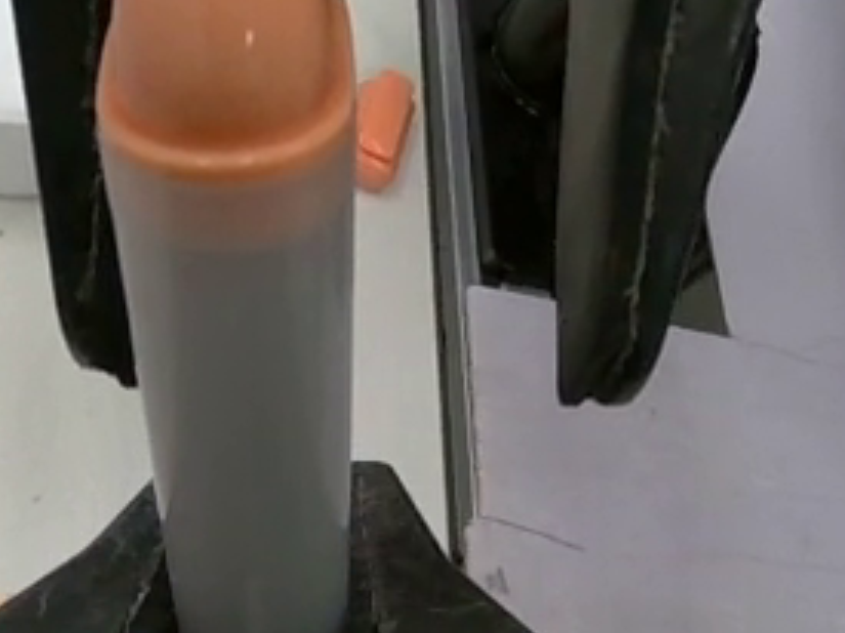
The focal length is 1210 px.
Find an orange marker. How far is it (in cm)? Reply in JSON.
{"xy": [222, 78], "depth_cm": 6.4}
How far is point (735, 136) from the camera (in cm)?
54.4
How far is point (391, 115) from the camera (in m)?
0.450
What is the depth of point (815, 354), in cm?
50.3
